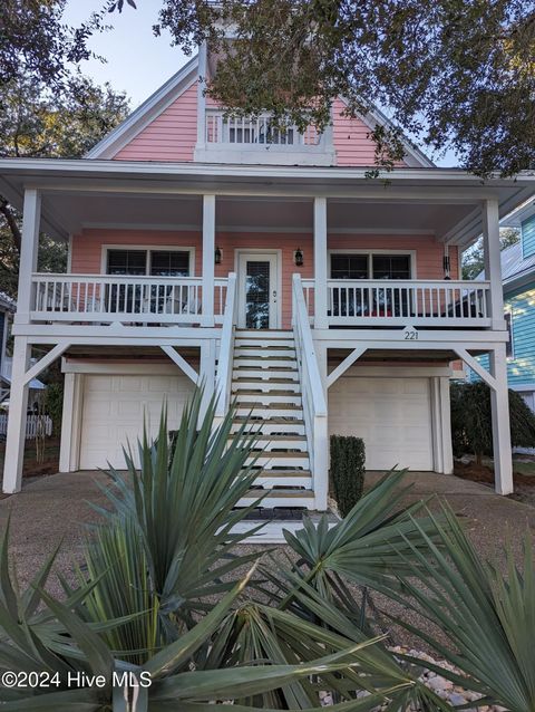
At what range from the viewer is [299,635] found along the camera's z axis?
1283mm

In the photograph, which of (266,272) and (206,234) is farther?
(266,272)

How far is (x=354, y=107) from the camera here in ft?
20.8

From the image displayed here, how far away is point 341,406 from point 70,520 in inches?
226

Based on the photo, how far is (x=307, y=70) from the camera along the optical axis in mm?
5871

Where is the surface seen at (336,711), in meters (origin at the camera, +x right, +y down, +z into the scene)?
(0.12, 0.62, 0.81)

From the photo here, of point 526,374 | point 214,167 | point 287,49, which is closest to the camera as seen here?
point 287,49

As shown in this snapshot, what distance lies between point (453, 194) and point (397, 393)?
397 cm

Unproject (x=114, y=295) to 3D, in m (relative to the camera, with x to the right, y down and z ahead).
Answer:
(-3.02, -1.20, 9.13)

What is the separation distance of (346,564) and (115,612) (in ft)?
2.62

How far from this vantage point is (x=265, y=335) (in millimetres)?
8039

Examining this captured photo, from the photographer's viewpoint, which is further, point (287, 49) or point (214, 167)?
point (214, 167)

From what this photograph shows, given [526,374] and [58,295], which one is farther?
[526,374]

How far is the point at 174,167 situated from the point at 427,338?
16.2 feet

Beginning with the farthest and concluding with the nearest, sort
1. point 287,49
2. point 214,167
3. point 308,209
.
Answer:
point 308,209
point 214,167
point 287,49

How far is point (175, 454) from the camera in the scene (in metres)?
1.51

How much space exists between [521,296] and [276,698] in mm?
15098

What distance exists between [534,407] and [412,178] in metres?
8.73

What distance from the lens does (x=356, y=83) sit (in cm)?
622

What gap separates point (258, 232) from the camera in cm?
981

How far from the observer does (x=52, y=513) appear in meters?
5.68

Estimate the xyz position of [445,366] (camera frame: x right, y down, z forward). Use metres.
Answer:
(3.62, 0.22, 9.45)

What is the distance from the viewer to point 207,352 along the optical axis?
752 cm
